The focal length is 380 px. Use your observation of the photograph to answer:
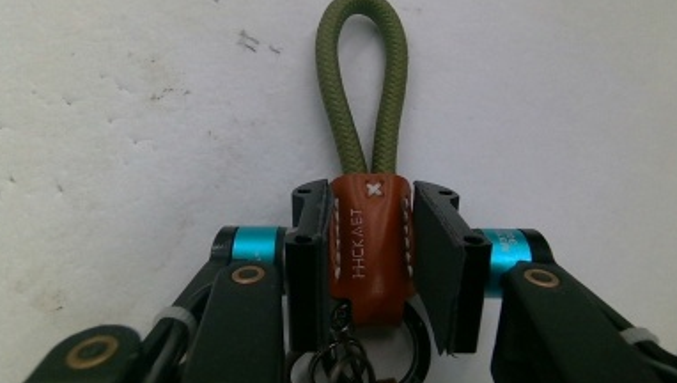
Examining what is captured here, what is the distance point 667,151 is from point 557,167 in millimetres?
41

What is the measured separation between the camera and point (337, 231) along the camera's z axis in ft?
0.29

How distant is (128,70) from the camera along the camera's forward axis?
123 millimetres

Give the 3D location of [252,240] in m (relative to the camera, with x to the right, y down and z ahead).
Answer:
(-0.018, 0.010, 0.081)

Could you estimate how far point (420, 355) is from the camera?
90mm

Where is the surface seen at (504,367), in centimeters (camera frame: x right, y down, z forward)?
(3.1, 3.3, 7.2)

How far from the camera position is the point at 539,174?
0.12 metres

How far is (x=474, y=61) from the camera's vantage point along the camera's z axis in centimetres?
13.5

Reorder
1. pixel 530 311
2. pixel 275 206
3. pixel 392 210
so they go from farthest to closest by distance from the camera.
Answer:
pixel 275 206
pixel 392 210
pixel 530 311

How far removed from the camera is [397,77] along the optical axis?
11.0 centimetres

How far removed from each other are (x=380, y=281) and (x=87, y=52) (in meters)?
0.12

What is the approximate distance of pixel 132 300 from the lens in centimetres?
10.3

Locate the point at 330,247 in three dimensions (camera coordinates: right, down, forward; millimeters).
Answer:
(-2, 12, 82)

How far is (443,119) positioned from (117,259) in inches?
4.23

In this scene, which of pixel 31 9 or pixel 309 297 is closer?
pixel 309 297

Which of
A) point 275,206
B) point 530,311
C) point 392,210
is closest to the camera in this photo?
point 530,311

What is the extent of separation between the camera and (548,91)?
5.29 inches

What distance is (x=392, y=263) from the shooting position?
0.289 ft

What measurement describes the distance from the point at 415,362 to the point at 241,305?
5.1cm

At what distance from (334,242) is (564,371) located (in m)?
0.05

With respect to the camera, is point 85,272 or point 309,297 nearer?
point 309,297

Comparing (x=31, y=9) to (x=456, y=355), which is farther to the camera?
(x=31, y=9)

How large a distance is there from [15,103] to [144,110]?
0.04 m
